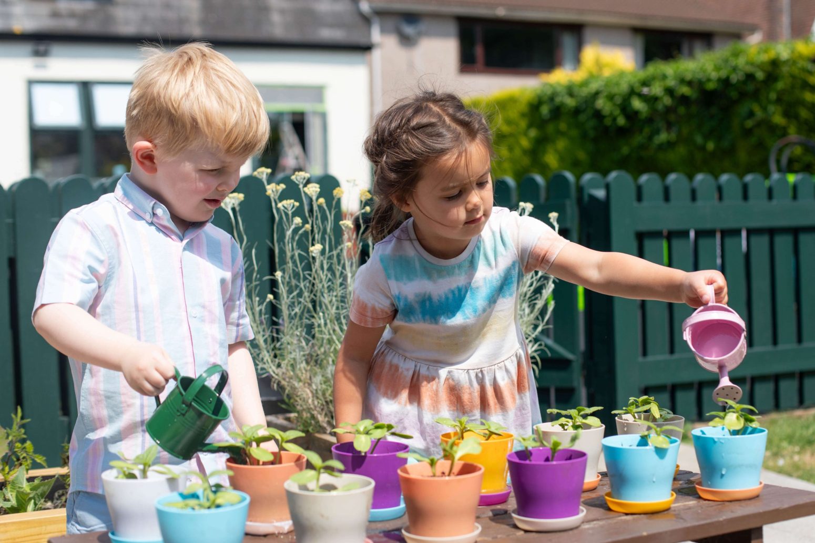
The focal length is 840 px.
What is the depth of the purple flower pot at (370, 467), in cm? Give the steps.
Edge pixels: (331, 450), (409, 450)
Physical size ≈ 13.0 cm
Size in the image = 409 - 331 = 78 px
Depth = focal length · physical size / size in the image = 840 · 13.0 / 78 = 140.0 cm
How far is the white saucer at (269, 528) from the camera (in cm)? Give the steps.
Edge pixels: (245, 529), (293, 527)
Physical size ≈ 7.7 cm
Size in the image = √((293 - 245)² + (529 - 527)²) = 48 px
Depth = focal length · physical size / size in the image = 840 · 7.7 / 48 = 134.8 cm
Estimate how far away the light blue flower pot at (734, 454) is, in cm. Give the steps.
Edge pixels: (692, 436), (767, 436)
Physical size ≈ 13.2 cm
Size in the image = 767 - 692 = 75 px
Depth = focal length · physical size / size in the image = 840 · 13.2 / 75 = 147.8 cm
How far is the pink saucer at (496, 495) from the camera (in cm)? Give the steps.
Edge pixels: (479, 499), (510, 493)
Physical size ≈ 5.9 cm
Size in the image = √((510 - 479)² + (499 - 493)²) = 32 px
Depth = focal length · physical size / size in the image = 840 · 5.9 / 32 = 154.9 cm
